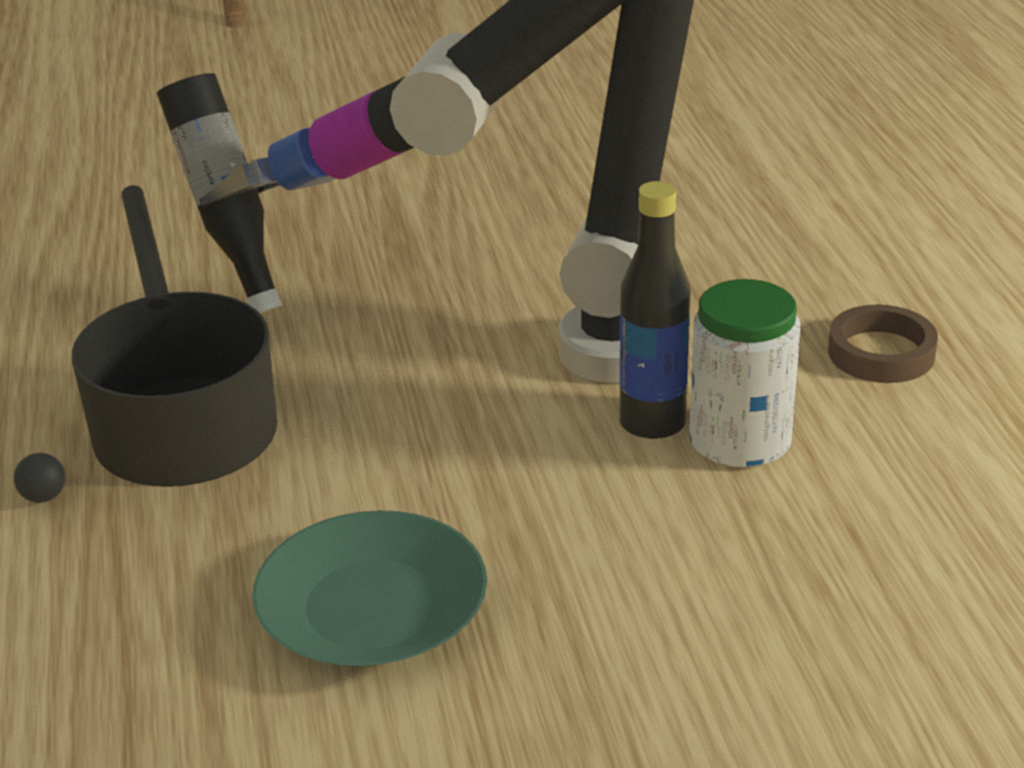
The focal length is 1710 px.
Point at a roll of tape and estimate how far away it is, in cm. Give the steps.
Location: (882, 363)
Edge pixels: (829, 337), (936, 349)
Apparent size = √((936 - 829)² + (349 - 337)²) = 108 px
Physical size ≈ 9.8 cm
Depth = focal length × physical size / apparent size = 1710 × 9.8 / 108 = 155.2 cm
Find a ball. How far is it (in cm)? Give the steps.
Location: (39, 477)
Edge pixels: (13, 478), (64, 478)
Apparent size = 64 - 13 = 51 px
Physical size ≈ 4.1 cm
Depth = focal length × physical size / apparent size = 1710 × 4.1 / 51 = 137.5 cm
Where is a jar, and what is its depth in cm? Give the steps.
Location: (744, 372)
Edge pixels: (741, 467), (748, 279)
Apparent size = √((748 - 741)² + (467 - 279)²) = 188 px
Physical size ≈ 16.0 cm
Depth = focal length × physical size / apparent size = 1710 × 16.0 / 188 = 145.5 cm
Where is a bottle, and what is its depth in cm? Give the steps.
Location: (208, 168)
Edge pixels: (184, 78), (267, 310)
Apparent size = √((267 - 184)² + (310 - 78)²) = 246 px
Physical size ≈ 23.3 cm
Depth = focal length × physical size / apparent size = 1710 × 23.3 / 246 = 162.0 cm
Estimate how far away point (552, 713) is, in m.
1.236
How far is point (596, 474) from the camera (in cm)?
146.8
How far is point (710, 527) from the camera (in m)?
1.405
